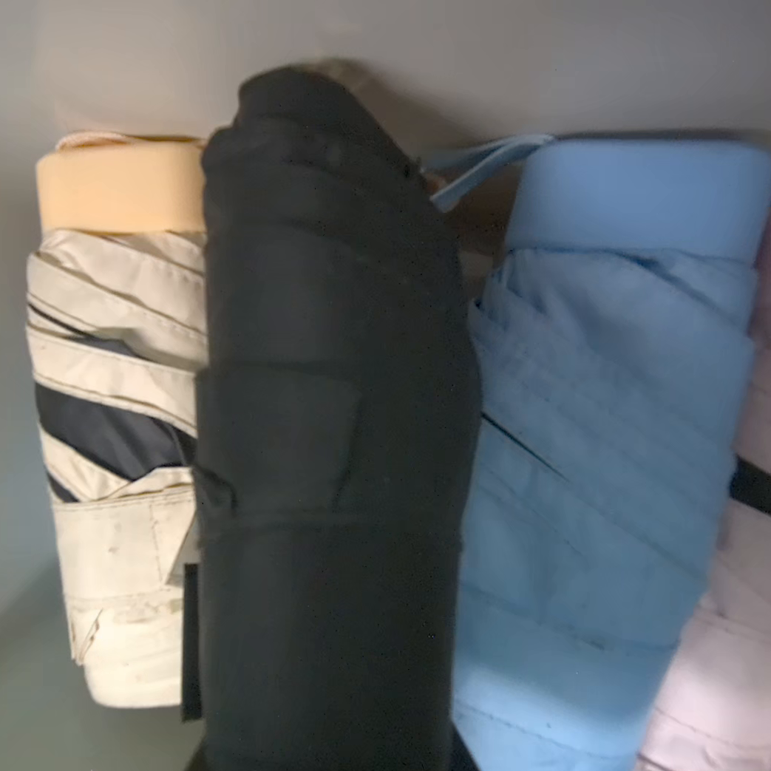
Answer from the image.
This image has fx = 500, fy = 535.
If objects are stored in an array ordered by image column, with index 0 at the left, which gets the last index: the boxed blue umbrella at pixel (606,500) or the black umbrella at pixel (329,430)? The boxed blue umbrella.
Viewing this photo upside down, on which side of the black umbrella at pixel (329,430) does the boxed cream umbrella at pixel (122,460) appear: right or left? Right.
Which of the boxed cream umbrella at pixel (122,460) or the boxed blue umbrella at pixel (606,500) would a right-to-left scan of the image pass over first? The boxed blue umbrella.
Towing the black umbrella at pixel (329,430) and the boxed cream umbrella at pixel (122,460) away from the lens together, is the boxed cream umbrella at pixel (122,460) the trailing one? No.
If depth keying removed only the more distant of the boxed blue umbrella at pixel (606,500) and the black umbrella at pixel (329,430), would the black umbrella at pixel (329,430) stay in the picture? Yes.
